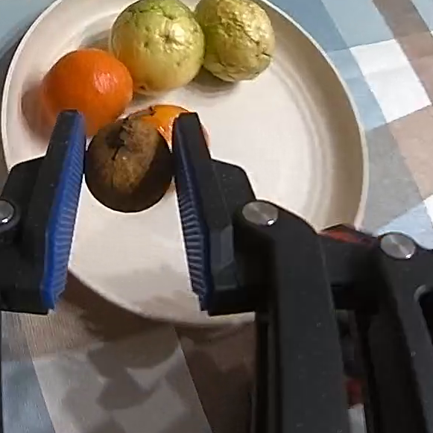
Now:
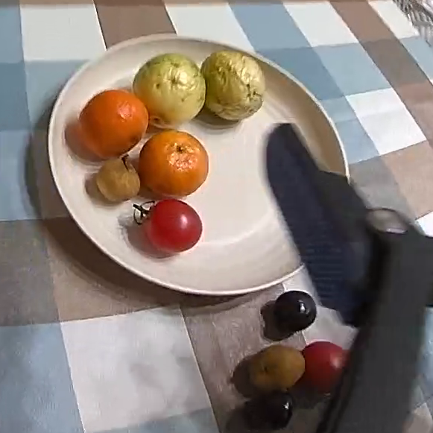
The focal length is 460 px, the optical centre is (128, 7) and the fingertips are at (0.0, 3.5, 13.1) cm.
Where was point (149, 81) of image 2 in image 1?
[135, 37]
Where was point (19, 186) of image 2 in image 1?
out of view
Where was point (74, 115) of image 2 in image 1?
[35, 79]
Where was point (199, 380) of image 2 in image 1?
[200, 417]
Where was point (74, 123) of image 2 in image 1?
[35, 89]
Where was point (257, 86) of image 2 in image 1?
[267, 44]
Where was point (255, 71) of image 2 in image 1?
[266, 24]
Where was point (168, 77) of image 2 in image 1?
[161, 33]
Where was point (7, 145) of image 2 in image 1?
out of view
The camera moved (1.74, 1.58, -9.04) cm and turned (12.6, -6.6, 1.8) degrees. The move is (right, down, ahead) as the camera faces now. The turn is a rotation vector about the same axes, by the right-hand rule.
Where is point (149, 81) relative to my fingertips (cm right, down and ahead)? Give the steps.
In image 1: (135, 37)
Lens distortion: small
Without the rotation = (135, 37) rotated by (-12.6, 6.6, -1.8) degrees = (193, 142)
Shift in y = 142 - 81 = 61 px
Pixels from centre = 142 - 7 = 135 px
Depth = (focal length * move down - pixels from centre * move ahead) / shift = (460 * 1.58 - 135 * (-9.04)) / 61 = (726.8 - (-1220.4)) / 61 = 1947.2 / 61 = 31.9 cm
Right of the camera = (x - centre x) * depth / focal length = (149 - 128) * 31.9 / 460 = 1.5 cm
Down from the camera = (y - centre y) * depth / focal length = (81 - 7) * 31.9 / 460 = 5.1 cm
Offset = (right, down, depth) - fingertips = (1.5, 5.1, 31.9) - (0.0, 3.5, 13.1) = (1.5, 1.6, 18.8) cm
Would the fingertips close on that exact spot? no
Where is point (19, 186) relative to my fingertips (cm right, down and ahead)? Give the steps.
In image 1: out of view, so can't triangulate
Depth by eye: about 28.9 cm
Right of the camera: about -7.4 cm
Down from the camera: about 12.2 cm
Offset = (right, down, depth) - fingertips = (-7.4, 12.2, 28.9) - (0.0, 3.5, 13.1) = (-7.4, 8.7, 15.8) cm
Would the fingertips close on that exact spot? no
